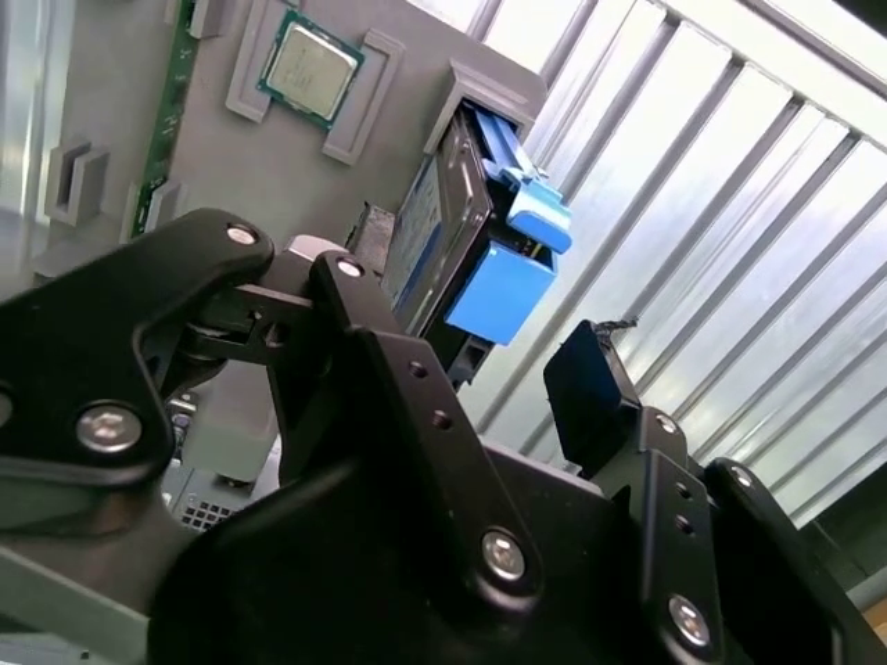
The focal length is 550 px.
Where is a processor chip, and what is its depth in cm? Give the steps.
Pixel: (312, 68)
Edges: (273, 48), (347, 90)
Apparent size = √((347 − 273)² + (90 − 48)²) = 85 px
Real size ≈ 3.6 cm
Depth = focal length × real size ÷ apparent size = 550 × 3.6 ÷ 85 = 23.3 cm
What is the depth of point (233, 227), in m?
0.10
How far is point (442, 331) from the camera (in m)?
0.16
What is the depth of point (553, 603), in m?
0.07
